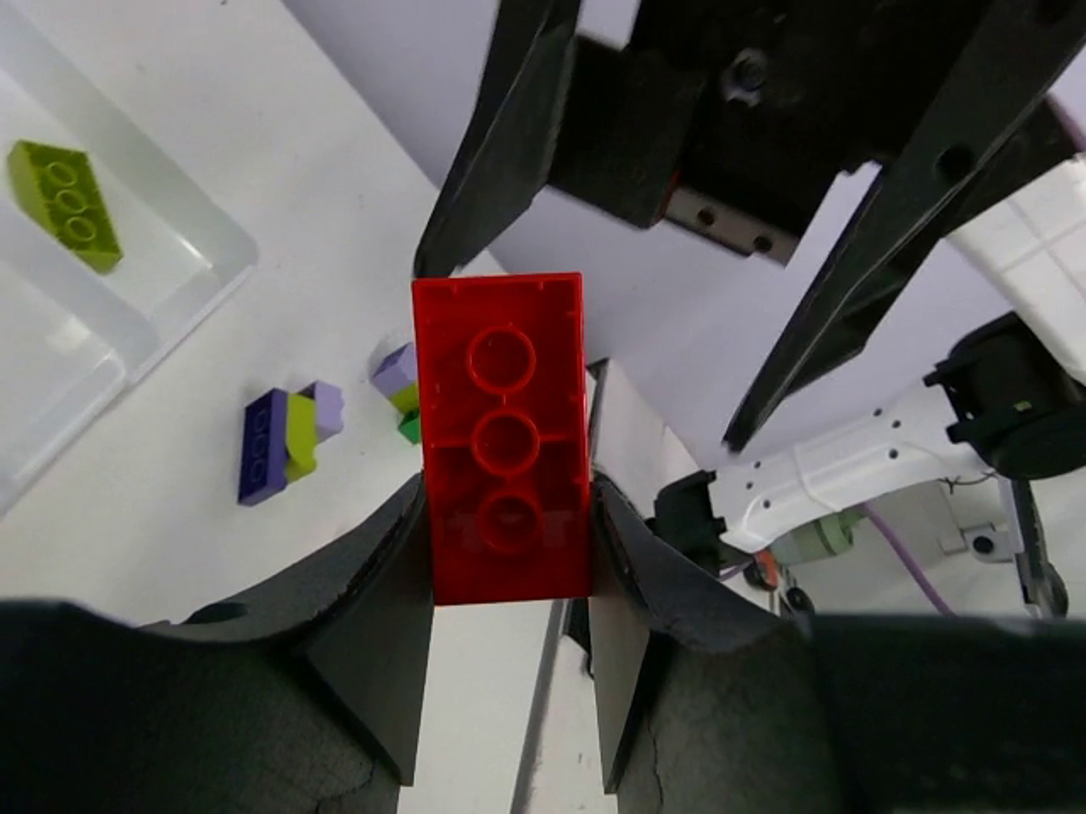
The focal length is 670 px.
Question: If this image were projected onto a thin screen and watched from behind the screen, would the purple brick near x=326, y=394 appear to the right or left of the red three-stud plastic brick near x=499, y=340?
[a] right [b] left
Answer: [a] right

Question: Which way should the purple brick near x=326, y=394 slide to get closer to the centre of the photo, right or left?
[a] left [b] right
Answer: [b] right

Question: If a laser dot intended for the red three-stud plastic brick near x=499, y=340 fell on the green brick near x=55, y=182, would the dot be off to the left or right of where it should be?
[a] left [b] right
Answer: [a] left

